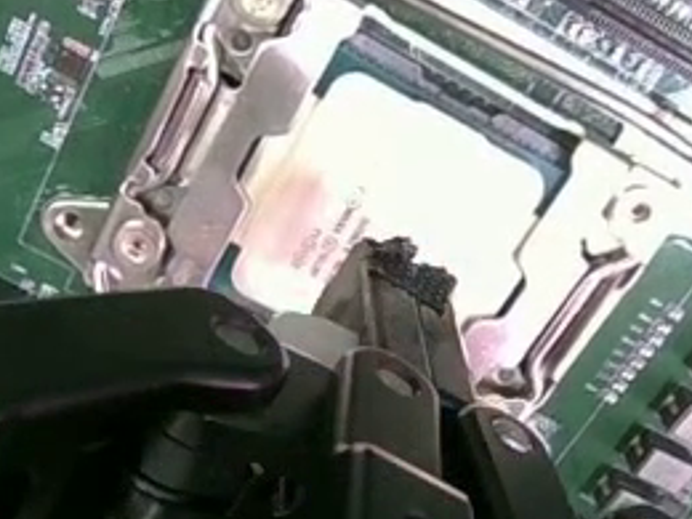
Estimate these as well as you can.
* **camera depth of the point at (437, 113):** 16.9 cm.
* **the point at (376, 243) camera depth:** 16.5 cm.
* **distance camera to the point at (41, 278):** 18.9 cm.
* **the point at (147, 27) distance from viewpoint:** 17.2 cm.
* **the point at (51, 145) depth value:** 18.0 cm.
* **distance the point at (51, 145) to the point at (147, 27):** 2.6 cm.
